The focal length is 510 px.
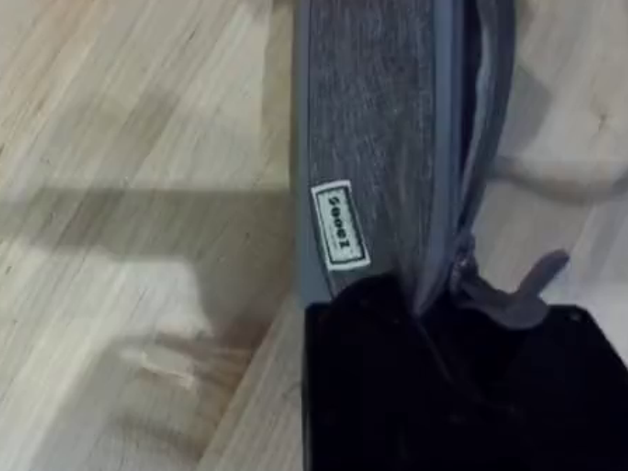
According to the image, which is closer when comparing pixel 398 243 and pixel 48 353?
pixel 398 243

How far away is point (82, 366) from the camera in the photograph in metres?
0.23

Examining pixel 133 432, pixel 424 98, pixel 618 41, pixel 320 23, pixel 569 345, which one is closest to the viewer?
pixel 569 345

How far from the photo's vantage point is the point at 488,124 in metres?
0.18

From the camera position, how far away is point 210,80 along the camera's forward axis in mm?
250

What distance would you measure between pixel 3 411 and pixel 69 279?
0.06m

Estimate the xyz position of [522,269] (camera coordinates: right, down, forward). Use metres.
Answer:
(0.116, 0.019, 0.291)

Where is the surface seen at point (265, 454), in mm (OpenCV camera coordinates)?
(-24, 107, 245)

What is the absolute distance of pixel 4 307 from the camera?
21.9 centimetres

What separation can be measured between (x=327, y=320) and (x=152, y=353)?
0.12 m

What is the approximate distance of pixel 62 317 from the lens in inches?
8.85

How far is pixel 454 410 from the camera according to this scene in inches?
4.80

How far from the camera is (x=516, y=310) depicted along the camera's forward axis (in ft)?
0.52

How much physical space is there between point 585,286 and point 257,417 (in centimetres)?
20.1

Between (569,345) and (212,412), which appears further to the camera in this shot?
(212,412)

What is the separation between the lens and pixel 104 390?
22.8cm

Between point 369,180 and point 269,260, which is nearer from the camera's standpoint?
point 369,180

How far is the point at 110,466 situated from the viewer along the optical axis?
226mm

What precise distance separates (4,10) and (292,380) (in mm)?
218

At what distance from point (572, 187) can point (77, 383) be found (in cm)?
28.4

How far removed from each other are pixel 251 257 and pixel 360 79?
3.99 inches

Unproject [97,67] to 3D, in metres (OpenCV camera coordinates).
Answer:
(-0.101, -0.078, 0.236)

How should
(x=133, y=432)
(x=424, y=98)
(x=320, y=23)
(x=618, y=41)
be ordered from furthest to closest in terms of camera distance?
(x=618, y=41)
(x=133, y=432)
(x=320, y=23)
(x=424, y=98)
